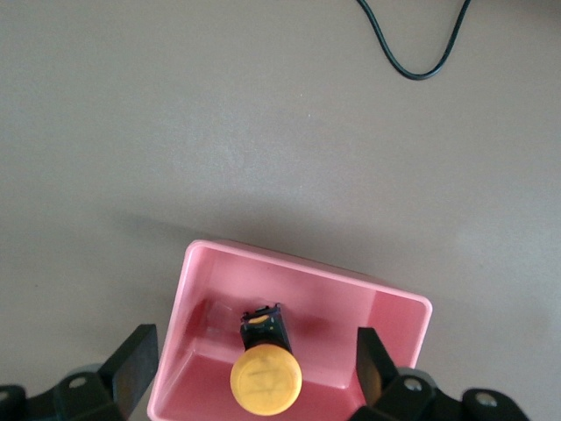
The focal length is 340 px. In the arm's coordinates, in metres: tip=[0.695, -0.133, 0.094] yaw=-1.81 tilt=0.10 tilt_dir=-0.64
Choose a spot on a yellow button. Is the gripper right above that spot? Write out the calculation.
Yellow button: pixel (266, 376)
Going straight down, the gripper lands at: (262, 287)
Offset right in the picture ≈ 0.003 m
Offset up in the picture ≈ -0.029 m
Picture right, in the arm's axes = (cos(yaw), sin(yaw)) = (cos(-1.81), sin(-1.81)) = (-0.237, -0.972)
Picture up, in the arm's axes = (-sin(yaw), cos(yaw)) = (0.972, -0.237)
Move = offset right · picture right + offset up · picture up = 0.003 · (-0.237, -0.972) + (-0.029) · (0.972, -0.237) = (-0.029, 0.004) m
Target = tip + move = (0.695, -0.133) + (-0.029, 0.004) = (0.666, -0.129) m
Length of the move = √((-0.029)² + 0.004²) = 0.029 m
Lined up (within 0.02 m)? 0.029 ≥ 0.02, so no
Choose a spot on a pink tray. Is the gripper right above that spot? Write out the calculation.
Pink tray: pixel (229, 278)
Going straight down, the gripper lands at: (262, 287)
Offset right in the picture ≈ -0.024 m
Offset up in the picture ≈ 0.007 m
Picture right, in the arm's axes = (cos(yaw), sin(yaw)) = (cos(-1.81), sin(-1.81)) = (-0.237, -0.972)
Picture up, in the arm's axes = (-sin(yaw), cos(yaw)) = (0.972, -0.237)
Move = offset right · picture right + offset up · picture up = -0.024 · (-0.237, -0.972) + 0.007 · (0.972, -0.237) = (0.012, 0.022) m
Target = tip + move = (0.695, -0.133) + (0.012, 0.022) = (0.707, -0.111) m
Length of the move = √(0.012² + 0.022²) = 0.025 m
Lined up (within 0.02 m)? 0.025 ≥ 0.02, so no
